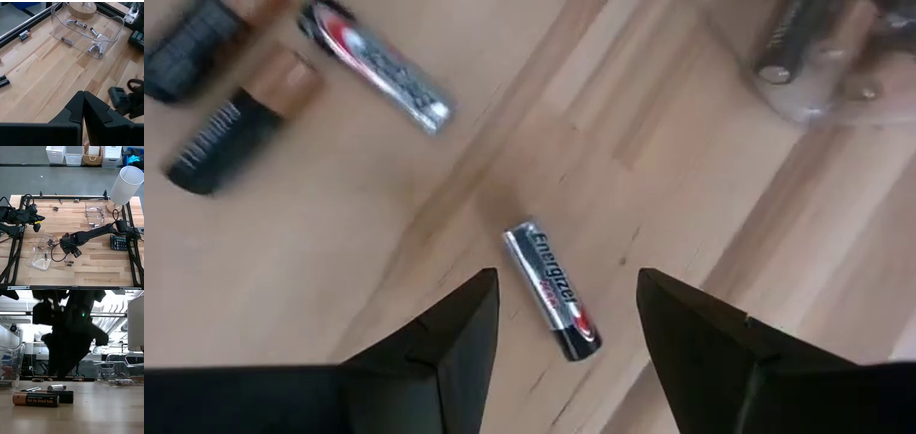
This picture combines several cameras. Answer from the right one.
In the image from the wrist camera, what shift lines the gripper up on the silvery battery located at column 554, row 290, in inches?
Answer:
left by 0.2 inches, down by 0.5 inches
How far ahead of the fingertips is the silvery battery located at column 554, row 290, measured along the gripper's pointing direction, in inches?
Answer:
0.7 inches
